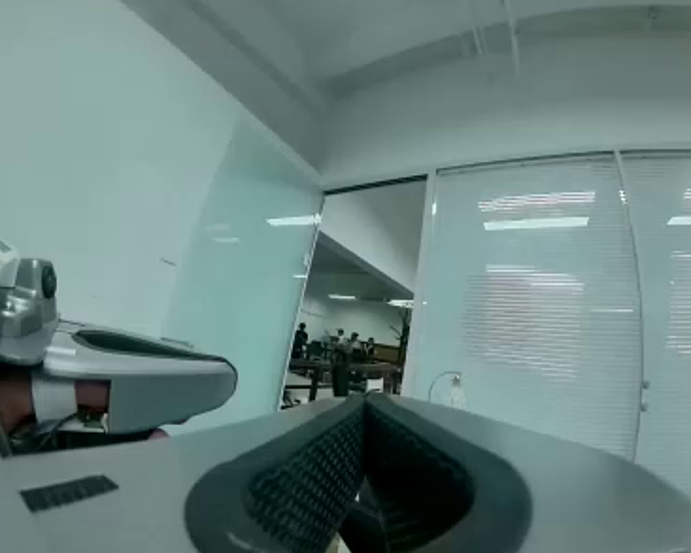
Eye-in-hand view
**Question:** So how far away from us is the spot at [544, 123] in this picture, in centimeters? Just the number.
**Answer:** 130.5

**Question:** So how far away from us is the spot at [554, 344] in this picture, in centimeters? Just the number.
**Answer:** 104.9

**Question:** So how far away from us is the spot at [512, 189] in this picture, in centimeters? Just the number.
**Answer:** 135.1

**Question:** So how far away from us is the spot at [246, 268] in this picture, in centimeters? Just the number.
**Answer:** 166.1

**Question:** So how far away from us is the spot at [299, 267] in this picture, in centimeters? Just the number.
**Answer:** 202.9

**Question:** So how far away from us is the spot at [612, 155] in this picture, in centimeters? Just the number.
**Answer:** 104.3

